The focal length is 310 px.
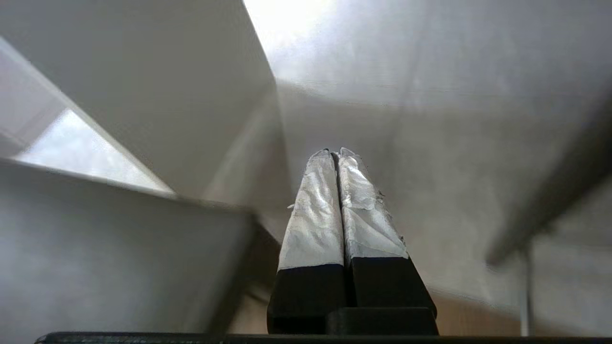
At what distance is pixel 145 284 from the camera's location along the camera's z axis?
6.70 inches

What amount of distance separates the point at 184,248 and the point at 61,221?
4.40 inches

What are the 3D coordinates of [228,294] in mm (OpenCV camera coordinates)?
(-46, 67, 176)

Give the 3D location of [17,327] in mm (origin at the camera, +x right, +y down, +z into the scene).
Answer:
(-164, 84, 172)

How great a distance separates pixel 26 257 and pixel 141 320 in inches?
4.55

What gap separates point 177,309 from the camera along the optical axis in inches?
6.18

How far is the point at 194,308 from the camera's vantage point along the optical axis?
0.159 m

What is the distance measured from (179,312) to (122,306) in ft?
0.116

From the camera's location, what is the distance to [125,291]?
0.558ft

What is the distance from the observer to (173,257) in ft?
0.579

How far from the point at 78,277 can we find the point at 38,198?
4.21 inches

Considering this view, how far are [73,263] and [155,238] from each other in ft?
0.183

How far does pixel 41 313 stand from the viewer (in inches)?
6.85

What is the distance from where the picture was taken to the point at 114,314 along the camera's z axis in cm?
16.3

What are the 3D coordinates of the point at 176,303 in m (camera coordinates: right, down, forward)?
(-0.069, 0.065, 0.159)

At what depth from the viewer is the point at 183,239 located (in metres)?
0.183

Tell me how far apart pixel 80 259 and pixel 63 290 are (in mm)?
19

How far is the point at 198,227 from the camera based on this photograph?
18.7 cm
